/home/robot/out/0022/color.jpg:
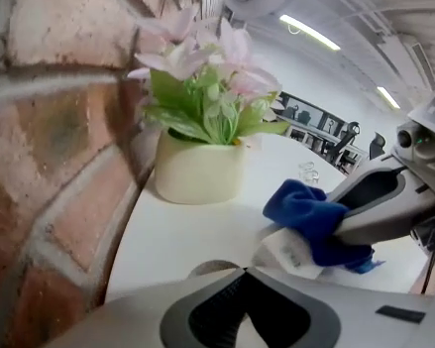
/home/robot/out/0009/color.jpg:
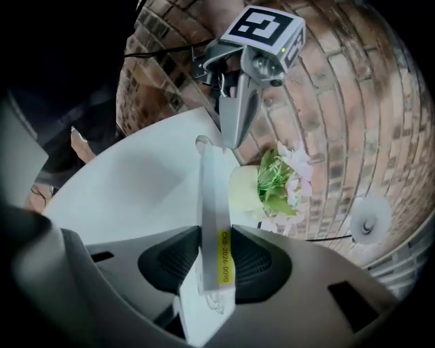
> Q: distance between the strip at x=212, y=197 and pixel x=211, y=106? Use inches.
10.1
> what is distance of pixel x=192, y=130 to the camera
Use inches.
8.3
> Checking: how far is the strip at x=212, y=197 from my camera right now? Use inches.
4.5
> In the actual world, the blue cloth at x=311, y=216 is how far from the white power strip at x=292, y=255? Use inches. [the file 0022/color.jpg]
1.7
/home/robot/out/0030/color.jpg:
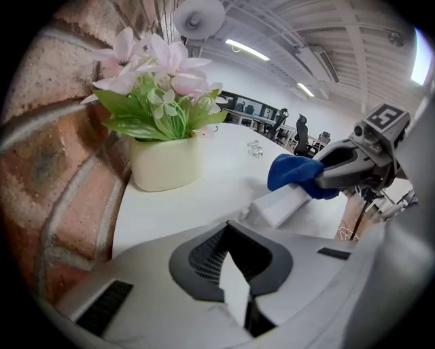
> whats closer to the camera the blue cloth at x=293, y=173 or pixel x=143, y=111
pixel x=143, y=111
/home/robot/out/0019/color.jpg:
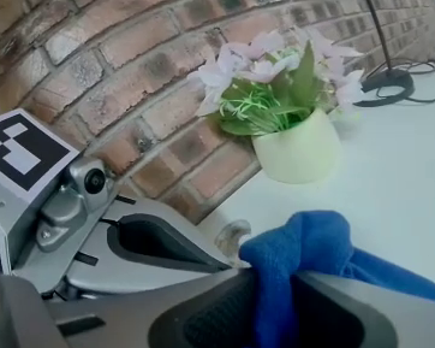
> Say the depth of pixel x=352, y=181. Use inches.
6.5
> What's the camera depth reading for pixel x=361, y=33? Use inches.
13.1
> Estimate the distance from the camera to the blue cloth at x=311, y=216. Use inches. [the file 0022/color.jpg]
4.2
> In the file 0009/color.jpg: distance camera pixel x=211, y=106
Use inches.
10.0
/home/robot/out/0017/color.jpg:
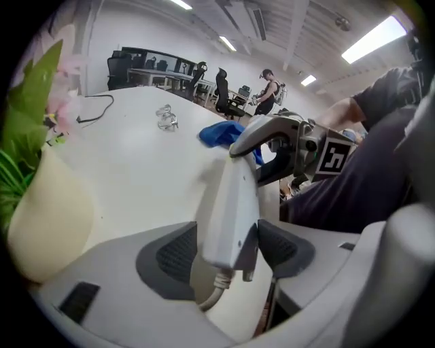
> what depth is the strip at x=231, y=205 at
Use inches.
4.1
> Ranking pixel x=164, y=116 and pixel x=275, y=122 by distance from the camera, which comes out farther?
pixel x=164, y=116
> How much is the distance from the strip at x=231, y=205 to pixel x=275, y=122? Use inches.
4.7
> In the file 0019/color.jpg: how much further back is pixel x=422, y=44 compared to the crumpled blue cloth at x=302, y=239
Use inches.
14.3
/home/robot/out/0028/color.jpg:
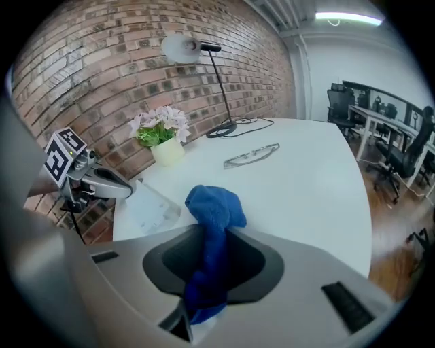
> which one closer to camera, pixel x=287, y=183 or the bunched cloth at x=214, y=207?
bunched cloth at x=214, y=207
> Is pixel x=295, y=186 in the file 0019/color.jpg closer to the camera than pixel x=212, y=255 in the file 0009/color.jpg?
no
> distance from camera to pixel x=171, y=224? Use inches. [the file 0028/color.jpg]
5.5
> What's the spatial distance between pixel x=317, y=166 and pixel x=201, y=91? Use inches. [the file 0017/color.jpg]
140.4
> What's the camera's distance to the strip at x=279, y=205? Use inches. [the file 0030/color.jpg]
4.6
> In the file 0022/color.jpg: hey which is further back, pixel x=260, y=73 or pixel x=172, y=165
pixel x=172, y=165
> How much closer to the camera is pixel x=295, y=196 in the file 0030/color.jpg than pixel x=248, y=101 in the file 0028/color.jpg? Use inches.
24.2
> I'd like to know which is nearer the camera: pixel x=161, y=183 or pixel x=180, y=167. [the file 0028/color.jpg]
pixel x=161, y=183
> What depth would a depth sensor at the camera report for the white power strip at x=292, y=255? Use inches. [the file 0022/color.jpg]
4.6
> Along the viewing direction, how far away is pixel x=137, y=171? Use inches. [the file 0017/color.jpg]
4.7
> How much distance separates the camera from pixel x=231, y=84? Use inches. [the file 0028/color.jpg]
22.3
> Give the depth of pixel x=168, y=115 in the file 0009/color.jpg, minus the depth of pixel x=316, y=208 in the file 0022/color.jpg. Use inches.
8.8
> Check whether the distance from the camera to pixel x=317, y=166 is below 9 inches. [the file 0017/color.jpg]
yes
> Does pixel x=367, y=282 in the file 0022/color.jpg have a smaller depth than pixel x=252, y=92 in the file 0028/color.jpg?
yes
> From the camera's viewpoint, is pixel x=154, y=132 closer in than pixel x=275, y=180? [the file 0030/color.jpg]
yes
